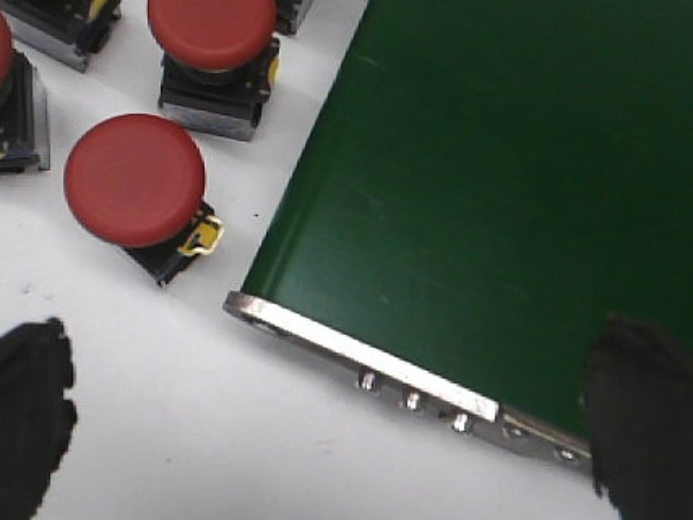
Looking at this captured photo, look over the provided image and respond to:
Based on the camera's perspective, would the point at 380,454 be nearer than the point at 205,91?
No

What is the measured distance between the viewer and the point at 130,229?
0.217 m

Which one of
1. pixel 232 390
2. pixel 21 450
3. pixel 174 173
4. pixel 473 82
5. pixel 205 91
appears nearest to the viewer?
pixel 21 450

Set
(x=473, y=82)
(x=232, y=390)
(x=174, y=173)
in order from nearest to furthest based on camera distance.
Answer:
(x=174, y=173) → (x=473, y=82) → (x=232, y=390)

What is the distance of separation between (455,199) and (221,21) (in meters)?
0.087

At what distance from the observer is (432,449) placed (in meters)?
0.293

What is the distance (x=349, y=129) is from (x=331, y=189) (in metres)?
0.020

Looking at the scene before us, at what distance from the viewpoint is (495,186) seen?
0.784 ft

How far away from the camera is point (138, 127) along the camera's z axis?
221mm

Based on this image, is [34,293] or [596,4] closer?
[596,4]

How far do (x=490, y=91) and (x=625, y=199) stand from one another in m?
0.052

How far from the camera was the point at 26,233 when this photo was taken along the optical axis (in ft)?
0.938

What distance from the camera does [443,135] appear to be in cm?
24.0

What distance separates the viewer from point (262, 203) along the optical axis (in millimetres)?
299

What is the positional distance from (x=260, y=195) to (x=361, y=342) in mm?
97

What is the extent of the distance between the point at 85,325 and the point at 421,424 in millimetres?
125

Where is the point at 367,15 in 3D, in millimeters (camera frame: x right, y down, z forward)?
(7, -78, 250)

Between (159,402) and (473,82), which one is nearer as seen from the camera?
(473,82)

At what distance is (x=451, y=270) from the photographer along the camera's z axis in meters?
0.232

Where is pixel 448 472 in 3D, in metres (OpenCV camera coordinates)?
(0.036, 0.075, 0.292)

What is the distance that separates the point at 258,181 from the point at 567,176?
11.6 cm

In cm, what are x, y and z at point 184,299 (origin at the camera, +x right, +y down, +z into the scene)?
(-5.9, 1.4, 28.9)

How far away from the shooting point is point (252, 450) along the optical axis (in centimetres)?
28.3
